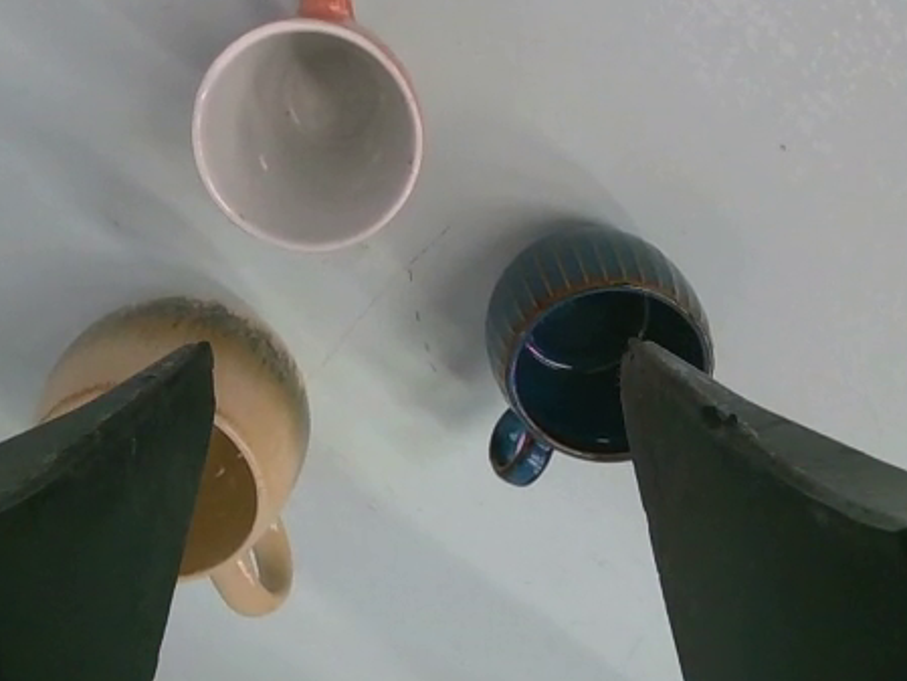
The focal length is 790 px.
<question>Toward the cream ceramic mug at (239, 544) in the image: is the dark blue mug at (552, 285) moved up or down? Return JSON.</question>
<answer>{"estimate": "down"}</answer>
<question>Would the fingertips stop short of being level with the dark blue mug at (552, 285) if the gripper moved 1.7 in the way it points? Return JSON.</question>
<answer>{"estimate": true}</answer>
<question>Imagine someone sliding the cream ceramic mug at (239, 544) over to the dark blue mug at (552, 285). Right or left, in the image? Return JSON.</question>
<answer>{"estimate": "right"}</answer>
<question>Would a 0.4 in advance along the gripper axis leave the fingertips short of the level of the cream ceramic mug at (239, 544)? Return JSON.</question>
<answer>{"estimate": true}</answer>
